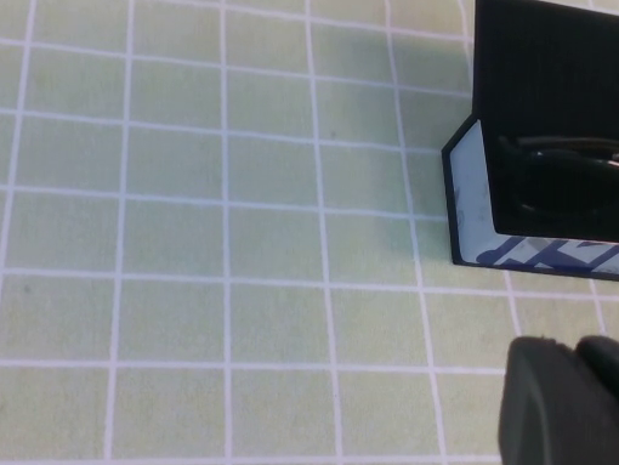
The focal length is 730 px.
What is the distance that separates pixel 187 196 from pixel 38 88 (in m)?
0.090

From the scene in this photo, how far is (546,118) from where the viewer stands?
0.365 meters

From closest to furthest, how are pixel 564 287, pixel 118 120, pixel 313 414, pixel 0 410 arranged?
pixel 0 410 < pixel 313 414 < pixel 118 120 < pixel 564 287

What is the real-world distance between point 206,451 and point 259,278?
0.081 metres

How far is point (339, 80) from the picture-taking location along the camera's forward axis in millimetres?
405

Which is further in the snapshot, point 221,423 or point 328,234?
point 328,234

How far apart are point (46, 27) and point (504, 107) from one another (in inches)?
9.12

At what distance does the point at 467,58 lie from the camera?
436 millimetres

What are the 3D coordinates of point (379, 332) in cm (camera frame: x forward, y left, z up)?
(34.4, -3.3, -4.7)

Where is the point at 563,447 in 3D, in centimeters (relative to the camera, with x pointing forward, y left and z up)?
(7.7, -2.6, -2.2)

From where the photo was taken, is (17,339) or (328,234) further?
(328,234)

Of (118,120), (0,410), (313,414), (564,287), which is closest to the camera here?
(0,410)

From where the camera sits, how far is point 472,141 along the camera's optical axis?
0.370 meters

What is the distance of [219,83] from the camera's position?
15.09 inches

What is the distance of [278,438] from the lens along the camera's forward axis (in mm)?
311

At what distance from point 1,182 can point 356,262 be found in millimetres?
168

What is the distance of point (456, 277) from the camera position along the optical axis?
14.52 inches

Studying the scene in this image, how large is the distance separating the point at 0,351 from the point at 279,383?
0.384ft

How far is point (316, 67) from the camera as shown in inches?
15.92

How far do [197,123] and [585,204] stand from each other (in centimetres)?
19.4

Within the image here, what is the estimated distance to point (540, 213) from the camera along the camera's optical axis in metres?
0.354

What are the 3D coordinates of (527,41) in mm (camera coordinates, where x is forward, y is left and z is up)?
(373, -108, 95)
